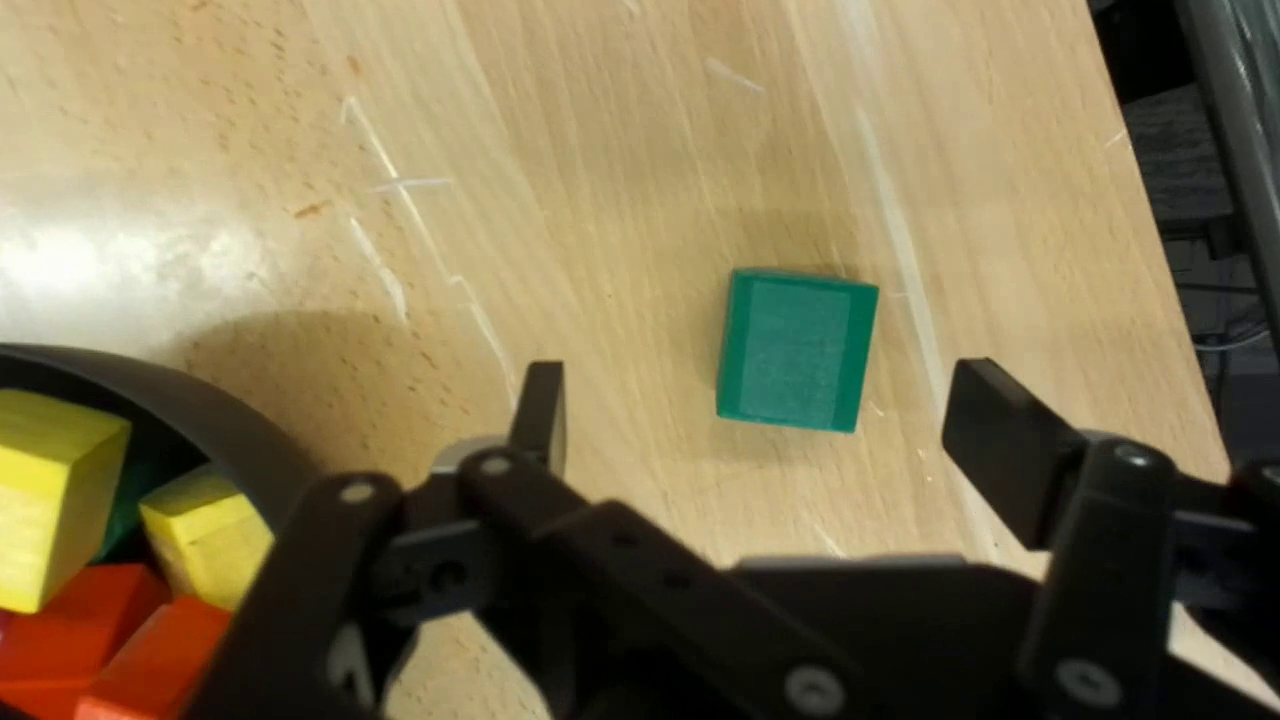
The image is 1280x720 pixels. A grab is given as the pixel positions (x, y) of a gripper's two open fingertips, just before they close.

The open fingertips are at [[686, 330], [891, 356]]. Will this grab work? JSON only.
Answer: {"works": true}

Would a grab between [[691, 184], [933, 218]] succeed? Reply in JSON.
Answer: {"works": false, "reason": "misses"}

